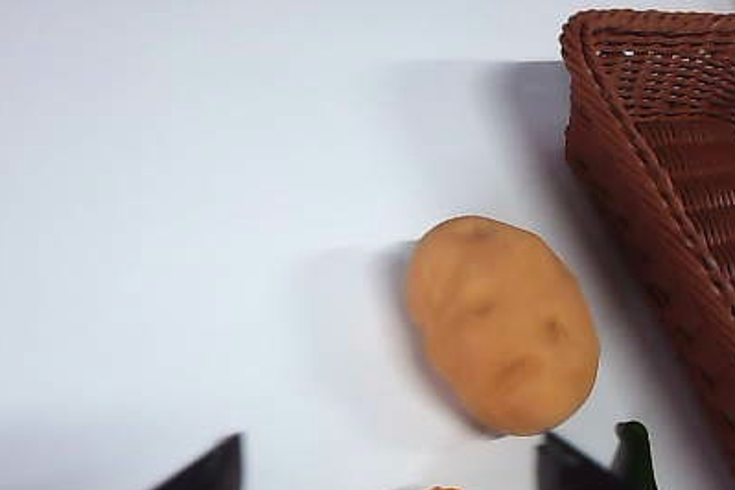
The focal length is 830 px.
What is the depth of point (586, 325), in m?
0.317
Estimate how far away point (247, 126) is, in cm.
37.6
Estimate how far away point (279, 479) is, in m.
0.298
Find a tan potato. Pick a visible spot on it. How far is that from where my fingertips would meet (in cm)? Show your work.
Where the fingertips would meet: pixel (391, 462), depth: about 13.3 cm
Tan potato: pixel (498, 306), depth: about 30.3 cm
Forward = object depth - fingertip depth = 30.3 - 13.3 = 17.0 cm
Right of the fingertips: about 3.9 cm
Down from the fingertips: about -2.2 cm
Distance = sqrt(forward^2 + right^2 + down^2) = sqrt(17.0^2 + 3.9^2 + (-2.2)^2) = 17.6 cm
